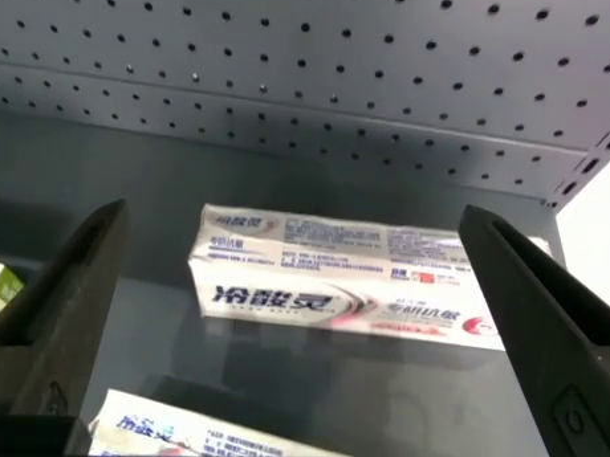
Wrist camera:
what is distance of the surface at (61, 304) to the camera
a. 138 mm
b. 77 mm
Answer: b.
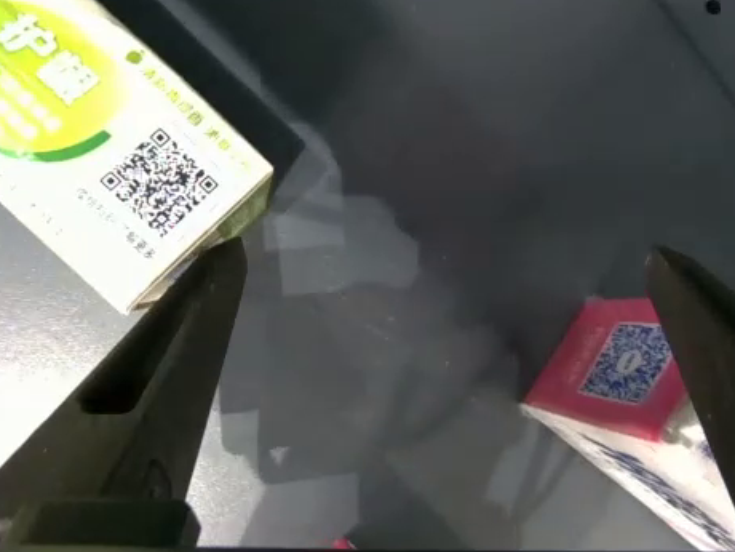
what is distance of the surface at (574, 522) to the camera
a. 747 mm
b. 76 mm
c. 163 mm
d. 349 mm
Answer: c.
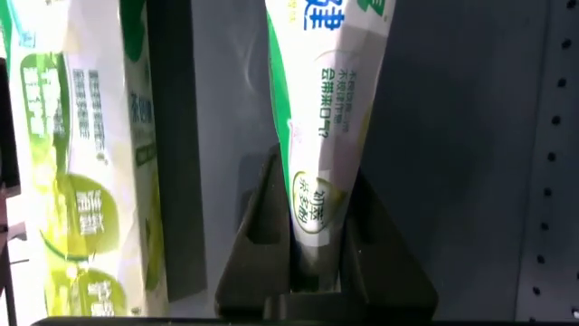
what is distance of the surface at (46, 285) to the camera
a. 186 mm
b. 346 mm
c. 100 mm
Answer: c.
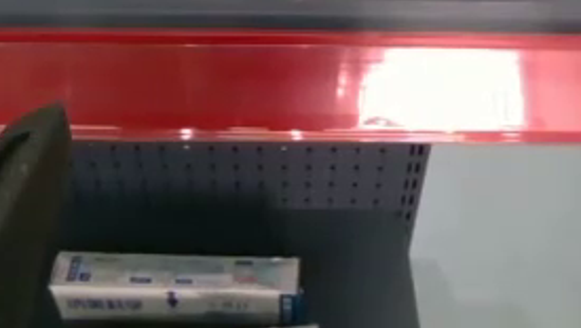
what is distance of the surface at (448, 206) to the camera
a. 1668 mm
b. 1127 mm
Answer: a.
